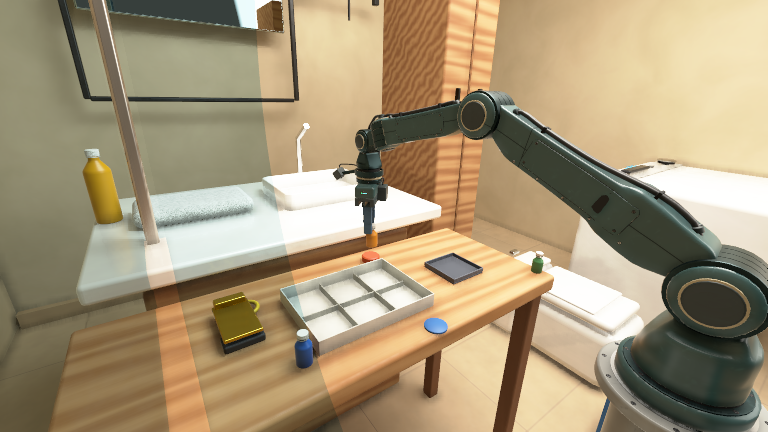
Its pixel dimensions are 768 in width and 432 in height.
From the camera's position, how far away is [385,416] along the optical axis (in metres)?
1.40

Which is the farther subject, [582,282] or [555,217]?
[555,217]

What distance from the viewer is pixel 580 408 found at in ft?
4.78

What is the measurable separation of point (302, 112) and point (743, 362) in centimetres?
250.1

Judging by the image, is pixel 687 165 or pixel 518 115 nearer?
pixel 518 115

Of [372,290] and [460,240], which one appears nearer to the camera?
[372,290]

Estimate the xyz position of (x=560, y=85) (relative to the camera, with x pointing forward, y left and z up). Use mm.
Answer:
(2733, -1432, 1059)

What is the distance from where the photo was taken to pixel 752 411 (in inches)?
14.62

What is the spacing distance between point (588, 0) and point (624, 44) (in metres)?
0.44

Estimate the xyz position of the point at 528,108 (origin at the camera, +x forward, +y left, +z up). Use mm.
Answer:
(2990, -1283, 954)

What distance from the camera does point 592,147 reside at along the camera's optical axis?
2.62 meters

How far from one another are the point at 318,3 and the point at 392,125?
2.11 metres

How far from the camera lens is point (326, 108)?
2.56 m

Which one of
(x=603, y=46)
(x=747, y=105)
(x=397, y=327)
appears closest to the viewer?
(x=397, y=327)

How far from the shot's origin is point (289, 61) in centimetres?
231.3

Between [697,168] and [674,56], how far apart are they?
2.378 feet

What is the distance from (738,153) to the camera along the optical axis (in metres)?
1.98

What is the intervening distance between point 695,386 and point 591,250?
70.27 inches

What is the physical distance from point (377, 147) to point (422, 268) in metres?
0.41

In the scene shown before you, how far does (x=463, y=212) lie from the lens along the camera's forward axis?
1704 mm

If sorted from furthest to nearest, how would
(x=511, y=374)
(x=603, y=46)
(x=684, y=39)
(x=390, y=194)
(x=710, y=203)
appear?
(x=603, y=46), (x=684, y=39), (x=710, y=203), (x=390, y=194), (x=511, y=374)

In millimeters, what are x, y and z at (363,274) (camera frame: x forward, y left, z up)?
(944, 57, -164)

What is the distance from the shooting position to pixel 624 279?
182.8 cm
